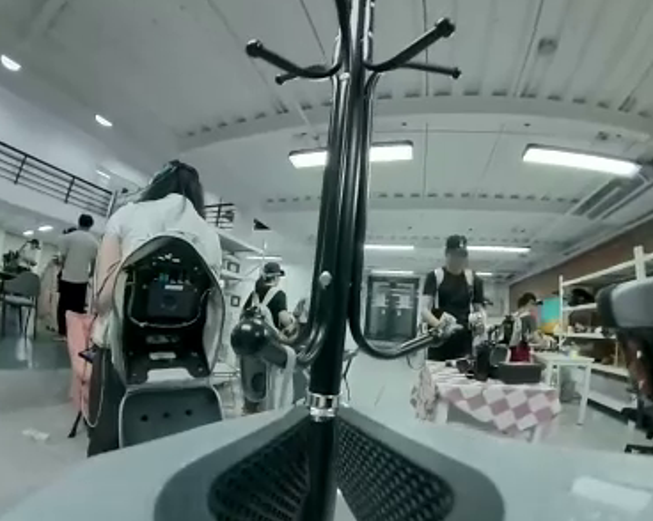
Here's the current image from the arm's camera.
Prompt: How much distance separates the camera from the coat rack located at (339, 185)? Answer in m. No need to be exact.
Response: Maybe 0.27m.

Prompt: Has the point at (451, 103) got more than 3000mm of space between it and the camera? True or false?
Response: false

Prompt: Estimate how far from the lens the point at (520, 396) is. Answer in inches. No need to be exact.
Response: Roughly 40in from the viewpoint.

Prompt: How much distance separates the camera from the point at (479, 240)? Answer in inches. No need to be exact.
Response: I'd estimate 181in.

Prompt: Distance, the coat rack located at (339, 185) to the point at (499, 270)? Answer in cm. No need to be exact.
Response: Looks like 602cm.

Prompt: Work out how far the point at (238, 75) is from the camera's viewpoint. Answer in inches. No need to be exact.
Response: Close to 78in.

